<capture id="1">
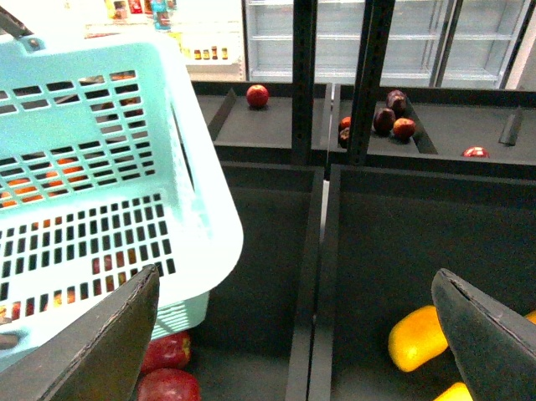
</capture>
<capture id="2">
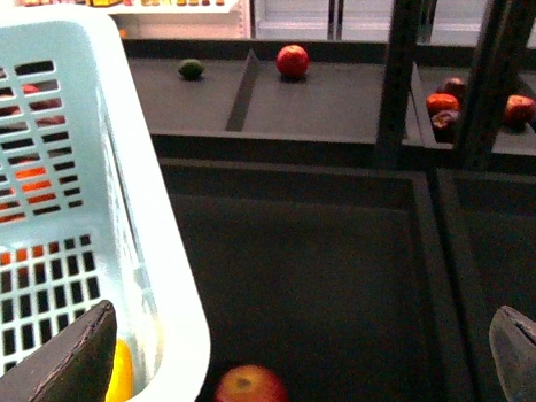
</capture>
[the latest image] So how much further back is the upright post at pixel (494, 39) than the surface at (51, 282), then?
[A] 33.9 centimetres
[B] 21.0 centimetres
[A] 33.9 centimetres

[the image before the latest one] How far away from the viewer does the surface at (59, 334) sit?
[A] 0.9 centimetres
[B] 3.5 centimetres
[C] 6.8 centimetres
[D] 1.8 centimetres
[C] 6.8 centimetres

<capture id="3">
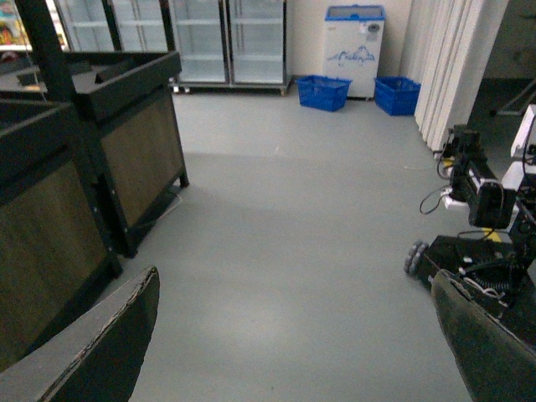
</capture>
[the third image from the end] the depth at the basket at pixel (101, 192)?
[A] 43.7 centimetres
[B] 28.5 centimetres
[A] 43.7 centimetres

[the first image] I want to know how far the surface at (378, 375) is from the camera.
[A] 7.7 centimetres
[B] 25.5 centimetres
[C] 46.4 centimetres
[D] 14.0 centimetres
[C] 46.4 centimetres

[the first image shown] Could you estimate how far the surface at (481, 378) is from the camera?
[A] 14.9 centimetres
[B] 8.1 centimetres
[B] 8.1 centimetres

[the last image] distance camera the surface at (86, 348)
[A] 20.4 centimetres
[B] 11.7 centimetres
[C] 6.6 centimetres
[C] 6.6 centimetres

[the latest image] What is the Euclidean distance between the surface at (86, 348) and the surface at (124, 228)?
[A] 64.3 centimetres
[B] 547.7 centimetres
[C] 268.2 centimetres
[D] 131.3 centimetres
[D] 131.3 centimetres

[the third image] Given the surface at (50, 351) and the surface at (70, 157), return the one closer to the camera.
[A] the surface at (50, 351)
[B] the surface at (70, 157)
[A] the surface at (50, 351)

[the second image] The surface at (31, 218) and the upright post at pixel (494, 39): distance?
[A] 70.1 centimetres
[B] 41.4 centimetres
[A] 70.1 centimetres

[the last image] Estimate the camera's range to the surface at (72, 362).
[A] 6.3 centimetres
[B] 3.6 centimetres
[A] 6.3 centimetres

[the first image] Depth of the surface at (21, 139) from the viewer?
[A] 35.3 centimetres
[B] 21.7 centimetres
[A] 35.3 centimetres

